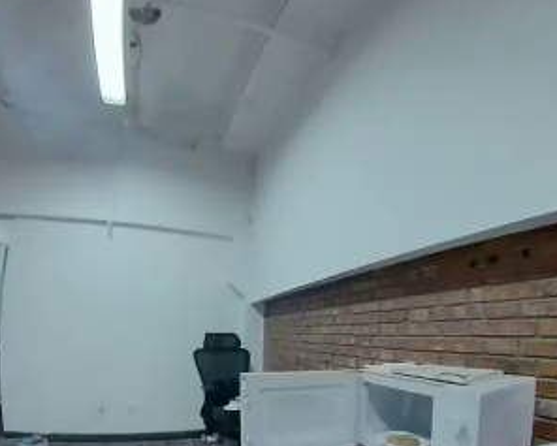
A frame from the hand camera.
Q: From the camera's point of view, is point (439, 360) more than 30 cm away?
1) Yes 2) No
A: 1
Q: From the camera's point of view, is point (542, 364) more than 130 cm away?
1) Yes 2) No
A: 2
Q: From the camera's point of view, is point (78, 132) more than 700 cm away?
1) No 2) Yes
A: 1
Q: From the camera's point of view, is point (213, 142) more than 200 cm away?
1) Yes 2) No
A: 1
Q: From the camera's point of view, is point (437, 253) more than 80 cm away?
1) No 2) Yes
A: 2
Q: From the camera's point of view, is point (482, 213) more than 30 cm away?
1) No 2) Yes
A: 2
